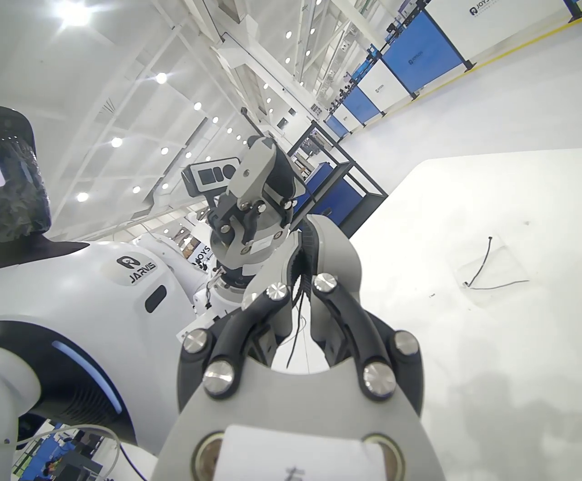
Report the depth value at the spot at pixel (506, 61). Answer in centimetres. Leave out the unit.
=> 210.5
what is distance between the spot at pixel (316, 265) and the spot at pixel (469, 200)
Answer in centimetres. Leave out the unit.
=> 57.9
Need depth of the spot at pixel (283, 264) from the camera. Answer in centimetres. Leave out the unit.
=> 10.5
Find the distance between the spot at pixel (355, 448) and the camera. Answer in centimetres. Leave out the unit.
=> 4.4
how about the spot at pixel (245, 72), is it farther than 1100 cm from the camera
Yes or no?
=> No.
